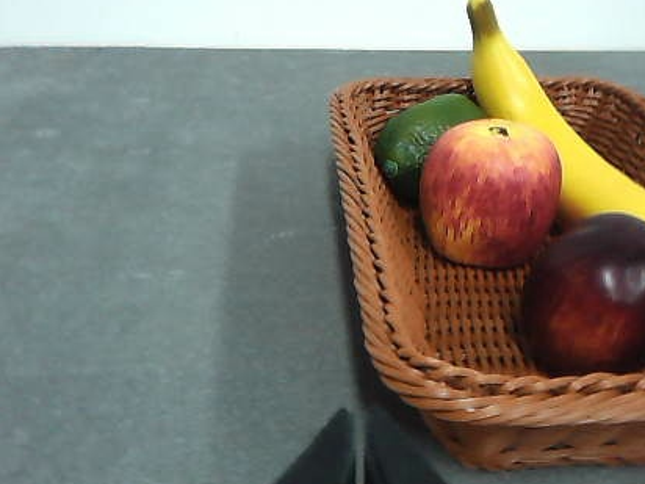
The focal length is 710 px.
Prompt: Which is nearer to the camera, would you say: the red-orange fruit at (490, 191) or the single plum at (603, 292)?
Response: the single plum

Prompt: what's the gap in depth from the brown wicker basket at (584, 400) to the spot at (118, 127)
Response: about 12.9 inches

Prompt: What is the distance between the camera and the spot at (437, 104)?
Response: about 16.2 inches

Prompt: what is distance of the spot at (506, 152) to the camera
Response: about 12.9 inches

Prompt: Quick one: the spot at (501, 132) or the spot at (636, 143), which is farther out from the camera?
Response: the spot at (636, 143)

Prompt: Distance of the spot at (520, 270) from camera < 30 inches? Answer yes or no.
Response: yes

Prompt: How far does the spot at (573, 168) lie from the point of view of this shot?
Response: about 14.7 inches

